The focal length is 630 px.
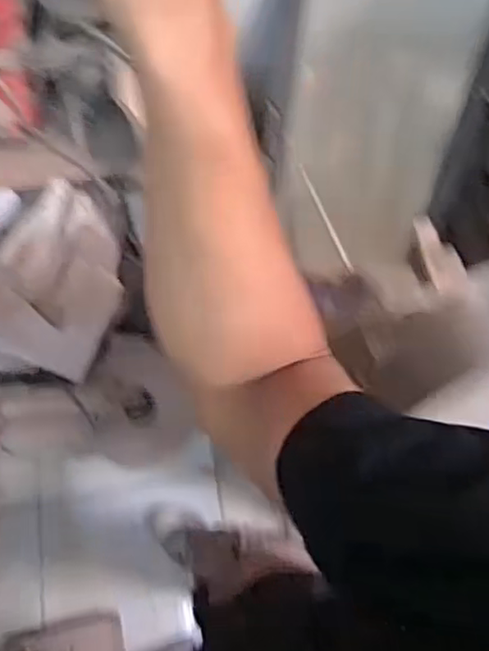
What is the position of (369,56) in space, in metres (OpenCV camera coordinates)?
(0.382, -0.823, 1.826)

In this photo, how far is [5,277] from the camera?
115.5 centimetres

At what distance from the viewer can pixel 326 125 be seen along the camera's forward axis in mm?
2019

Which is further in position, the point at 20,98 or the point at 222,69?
the point at 20,98

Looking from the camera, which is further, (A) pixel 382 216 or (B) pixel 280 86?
(A) pixel 382 216

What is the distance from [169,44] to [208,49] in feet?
0.07

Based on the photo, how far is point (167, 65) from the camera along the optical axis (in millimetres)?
239

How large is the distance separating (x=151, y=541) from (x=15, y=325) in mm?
563

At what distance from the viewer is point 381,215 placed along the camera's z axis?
6.846 feet

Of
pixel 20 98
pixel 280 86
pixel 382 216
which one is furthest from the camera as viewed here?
pixel 382 216

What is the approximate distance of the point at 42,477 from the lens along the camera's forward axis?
143.6 centimetres

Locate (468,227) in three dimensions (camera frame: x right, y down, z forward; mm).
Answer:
(530, -239, 1481)

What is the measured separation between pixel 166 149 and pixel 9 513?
1.31 metres

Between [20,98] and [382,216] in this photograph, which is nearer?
[20,98]

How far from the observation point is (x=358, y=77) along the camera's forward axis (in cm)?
188.0

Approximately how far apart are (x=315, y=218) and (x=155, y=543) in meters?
0.79

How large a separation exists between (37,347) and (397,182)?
128.3 centimetres

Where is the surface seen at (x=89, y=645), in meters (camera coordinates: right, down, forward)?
(-0.305, 0.613, 1.353)

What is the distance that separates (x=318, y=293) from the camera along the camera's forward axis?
45.57 inches

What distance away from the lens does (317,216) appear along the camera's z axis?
1453mm

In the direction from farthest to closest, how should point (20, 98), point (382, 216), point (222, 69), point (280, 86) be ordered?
point (382, 216) → point (280, 86) → point (20, 98) → point (222, 69)

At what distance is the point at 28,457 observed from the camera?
1427mm

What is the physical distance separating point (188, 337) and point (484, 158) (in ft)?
4.08
